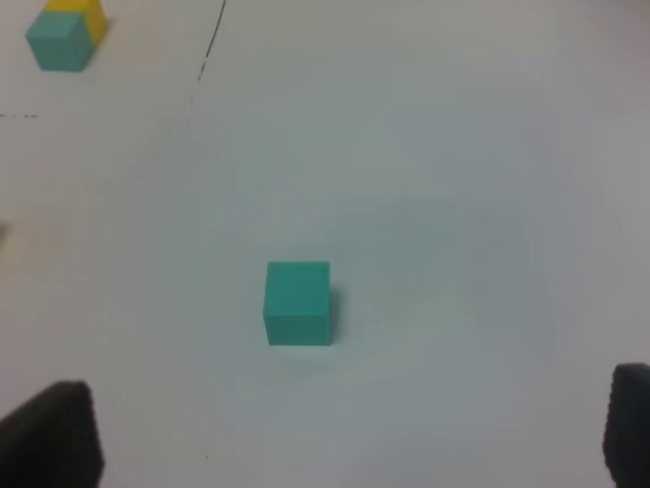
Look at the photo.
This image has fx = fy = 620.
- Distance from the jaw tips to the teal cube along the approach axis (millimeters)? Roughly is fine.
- 235 millimetres.
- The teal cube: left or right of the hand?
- Left.
